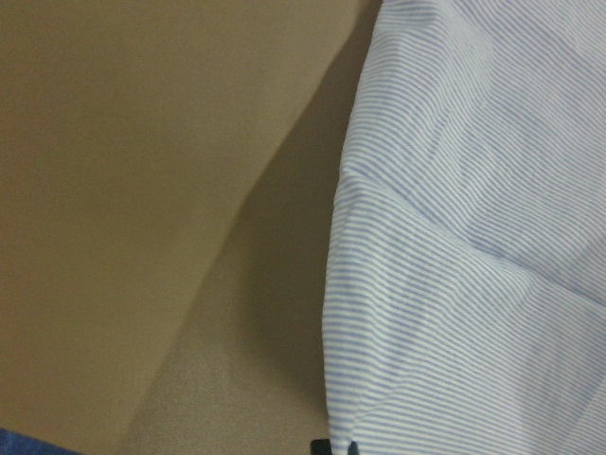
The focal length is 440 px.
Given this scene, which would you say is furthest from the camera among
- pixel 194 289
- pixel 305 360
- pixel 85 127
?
pixel 305 360

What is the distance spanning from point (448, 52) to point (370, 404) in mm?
168

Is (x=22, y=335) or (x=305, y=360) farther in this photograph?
(x=305, y=360)

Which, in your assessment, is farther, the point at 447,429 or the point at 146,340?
the point at 447,429

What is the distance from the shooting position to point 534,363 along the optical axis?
10.27 inches

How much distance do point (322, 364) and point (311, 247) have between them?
6.0 centimetres

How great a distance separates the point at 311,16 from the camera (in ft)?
0.66

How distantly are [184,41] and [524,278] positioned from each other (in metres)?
0.21

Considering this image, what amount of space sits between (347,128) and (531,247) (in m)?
0.13

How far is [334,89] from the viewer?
0.21 meters

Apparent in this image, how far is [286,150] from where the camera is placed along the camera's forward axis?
0.20 m

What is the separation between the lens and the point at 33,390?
0.586 ft

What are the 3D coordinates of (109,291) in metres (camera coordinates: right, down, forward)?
(-0.081, 0.026, 0.184)

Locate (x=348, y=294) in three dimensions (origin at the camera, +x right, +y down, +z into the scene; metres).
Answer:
(0.018, 0.026, 0.175)

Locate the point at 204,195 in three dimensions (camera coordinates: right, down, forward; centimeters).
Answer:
(-4.3, -1.5, 19.3)

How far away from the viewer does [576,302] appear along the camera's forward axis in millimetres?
271

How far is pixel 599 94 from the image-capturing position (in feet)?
0.83

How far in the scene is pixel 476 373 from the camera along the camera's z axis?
0.766ft

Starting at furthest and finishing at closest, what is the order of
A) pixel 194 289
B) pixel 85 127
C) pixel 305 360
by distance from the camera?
pixel 305 360 → pixel 194 289 → pixel 85 127

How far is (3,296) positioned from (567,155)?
0.29 meters

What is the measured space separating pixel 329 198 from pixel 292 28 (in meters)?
0.08

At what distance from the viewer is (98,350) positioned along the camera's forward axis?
0.608ft

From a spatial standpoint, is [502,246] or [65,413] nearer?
[65,413]
